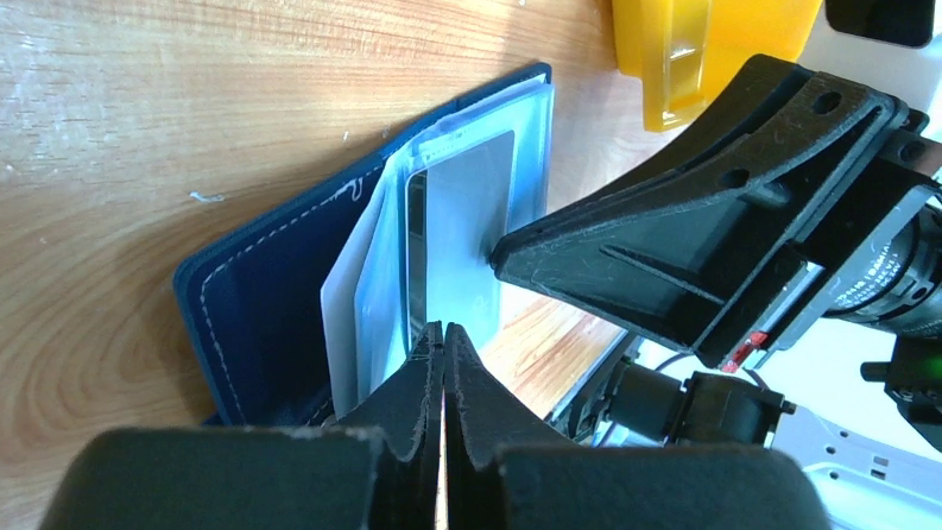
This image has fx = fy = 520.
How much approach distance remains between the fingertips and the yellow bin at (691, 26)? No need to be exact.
5 inches
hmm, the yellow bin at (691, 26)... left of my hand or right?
right
